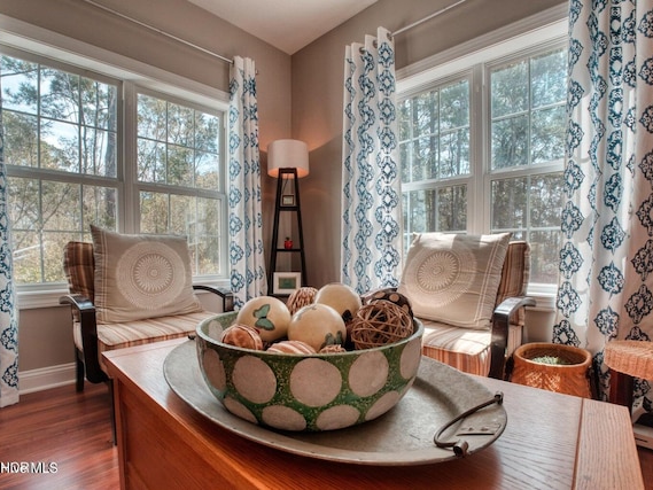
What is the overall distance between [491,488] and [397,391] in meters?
0.14

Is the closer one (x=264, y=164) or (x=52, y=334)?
(x=52, y=334)

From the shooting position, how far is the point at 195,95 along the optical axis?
2.82 meters

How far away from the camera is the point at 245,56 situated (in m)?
3.10

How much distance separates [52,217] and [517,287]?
9.35ft

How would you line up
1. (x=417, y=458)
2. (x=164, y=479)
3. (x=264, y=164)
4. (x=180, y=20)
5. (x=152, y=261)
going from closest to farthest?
(x=417, y=458) < (x=164, y=479) < (x=152, y=261) < (x=180, y=20) < (x=264, y=164)

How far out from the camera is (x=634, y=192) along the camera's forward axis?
1613mm

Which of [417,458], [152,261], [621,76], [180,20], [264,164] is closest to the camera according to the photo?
[417,458]

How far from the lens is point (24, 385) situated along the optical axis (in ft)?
6.81

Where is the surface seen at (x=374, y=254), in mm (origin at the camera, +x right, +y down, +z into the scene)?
(354, 67, 2590)

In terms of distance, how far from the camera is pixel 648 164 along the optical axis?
1.59 m

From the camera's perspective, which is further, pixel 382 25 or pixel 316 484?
pixel 382 25

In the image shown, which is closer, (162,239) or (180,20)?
(162,239)

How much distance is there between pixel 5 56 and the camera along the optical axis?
2.08m

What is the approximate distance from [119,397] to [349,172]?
2.26 meters

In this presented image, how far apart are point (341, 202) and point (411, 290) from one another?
1.16m

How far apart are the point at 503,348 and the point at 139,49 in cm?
293

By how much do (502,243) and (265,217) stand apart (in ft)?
6.86

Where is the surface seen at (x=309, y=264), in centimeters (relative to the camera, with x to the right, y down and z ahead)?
(-16, 19, 336)

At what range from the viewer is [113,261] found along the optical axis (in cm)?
202

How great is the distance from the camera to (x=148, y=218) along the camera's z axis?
8.76 ft

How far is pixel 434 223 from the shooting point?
8.57ft

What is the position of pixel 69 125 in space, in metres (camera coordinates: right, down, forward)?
(-1.71, -0.80, 2.31)
